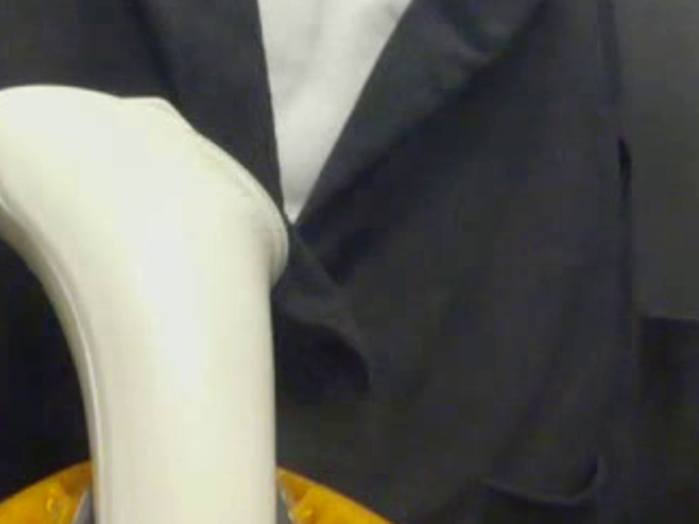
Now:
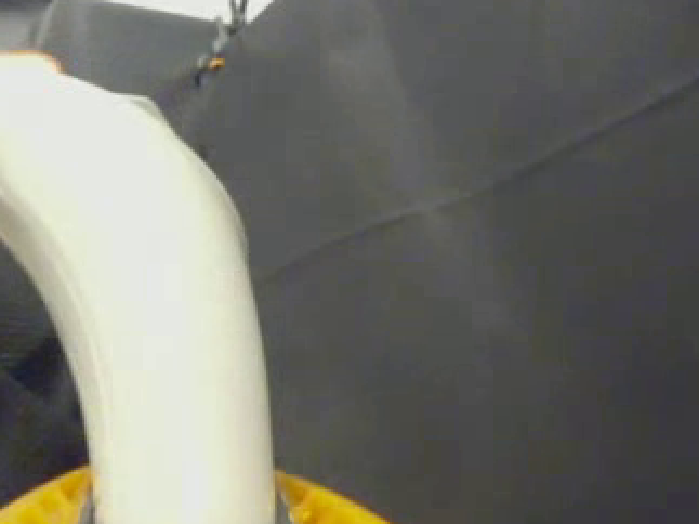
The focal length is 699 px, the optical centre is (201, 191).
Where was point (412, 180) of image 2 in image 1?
out of view
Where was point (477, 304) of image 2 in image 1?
out of view
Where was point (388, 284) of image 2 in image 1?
[642, 25]
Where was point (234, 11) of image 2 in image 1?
out of view
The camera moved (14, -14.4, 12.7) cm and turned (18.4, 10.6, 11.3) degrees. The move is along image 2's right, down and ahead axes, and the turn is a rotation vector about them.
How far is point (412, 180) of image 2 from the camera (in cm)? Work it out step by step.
Same point in image 1: out of view, so can't triangulate
Depth: about 54.7 cm
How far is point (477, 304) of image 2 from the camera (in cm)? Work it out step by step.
Same point in image 1: out of view, so can't triangulate
Depth: about 46.3 cm
